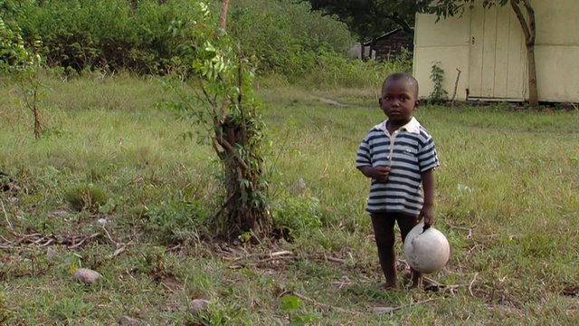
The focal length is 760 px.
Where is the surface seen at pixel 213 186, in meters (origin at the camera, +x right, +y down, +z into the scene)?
(-0.58, 0.18, 5.81)

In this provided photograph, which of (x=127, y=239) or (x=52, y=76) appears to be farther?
(x=52, y=76)

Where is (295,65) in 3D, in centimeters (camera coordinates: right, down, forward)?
(17, -277, 2177)

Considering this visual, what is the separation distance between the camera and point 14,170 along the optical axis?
252 inches

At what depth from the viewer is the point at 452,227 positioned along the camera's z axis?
5.27m

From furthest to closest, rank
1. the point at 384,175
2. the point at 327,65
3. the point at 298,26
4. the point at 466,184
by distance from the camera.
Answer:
the point at 298,26 > the point at 327,65 > the point at 466,184 > the point at 384,175

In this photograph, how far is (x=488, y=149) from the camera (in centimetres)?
834

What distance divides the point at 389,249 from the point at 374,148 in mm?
538

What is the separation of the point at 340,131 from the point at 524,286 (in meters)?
6.36

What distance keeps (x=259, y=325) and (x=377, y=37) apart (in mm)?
35061

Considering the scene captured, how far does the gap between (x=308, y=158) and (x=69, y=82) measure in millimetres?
9165

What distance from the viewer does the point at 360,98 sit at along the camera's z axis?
56.7 ft

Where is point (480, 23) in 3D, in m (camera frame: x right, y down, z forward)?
(3.82, -2.77, 15.24)

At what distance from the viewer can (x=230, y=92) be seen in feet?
15.4

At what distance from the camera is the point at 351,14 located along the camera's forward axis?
33.7 metres

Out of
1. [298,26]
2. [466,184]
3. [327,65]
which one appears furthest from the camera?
[298,26]

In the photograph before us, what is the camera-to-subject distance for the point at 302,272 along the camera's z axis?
4.36 meters

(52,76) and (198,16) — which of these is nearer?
(198,16)

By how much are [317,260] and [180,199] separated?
1227 mm

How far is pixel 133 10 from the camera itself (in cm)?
2133

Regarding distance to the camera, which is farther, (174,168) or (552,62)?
(552,62)

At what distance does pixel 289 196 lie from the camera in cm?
529

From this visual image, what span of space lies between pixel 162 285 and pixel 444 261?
1438 mm
